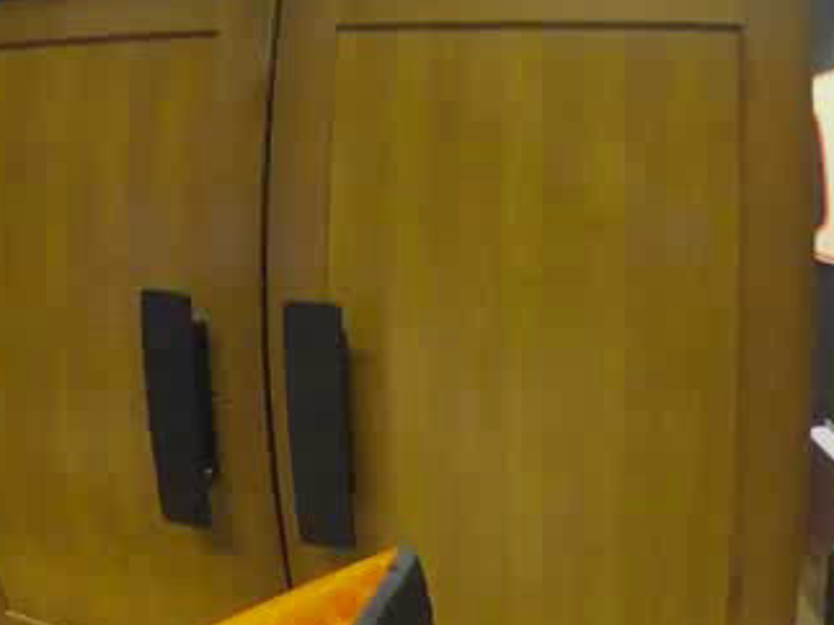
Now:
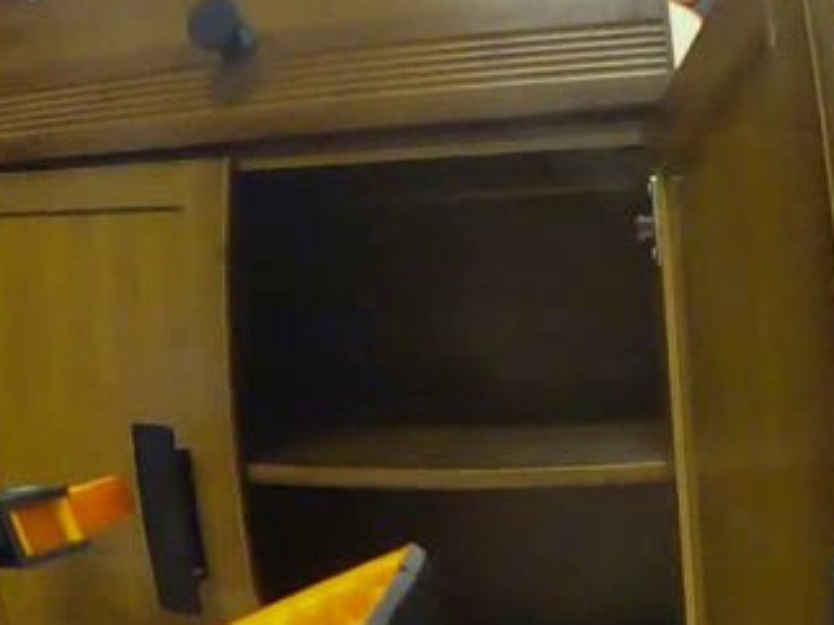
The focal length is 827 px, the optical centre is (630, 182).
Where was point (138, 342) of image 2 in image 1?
[153, 188]
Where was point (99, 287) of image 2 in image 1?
[111, 126]
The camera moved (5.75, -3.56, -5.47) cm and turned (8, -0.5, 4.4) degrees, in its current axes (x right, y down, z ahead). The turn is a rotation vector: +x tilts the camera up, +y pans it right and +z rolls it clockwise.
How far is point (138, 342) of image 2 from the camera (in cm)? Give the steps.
Match in image 1: (153, 188)
Lens distortion: too large to triangulate
Depth ≈ 45.8 cm
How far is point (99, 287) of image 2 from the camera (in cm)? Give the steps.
Match in image 1: (111, 126)
Lens distortion: too large to triangulate
Depth ≈ 46.5 cm
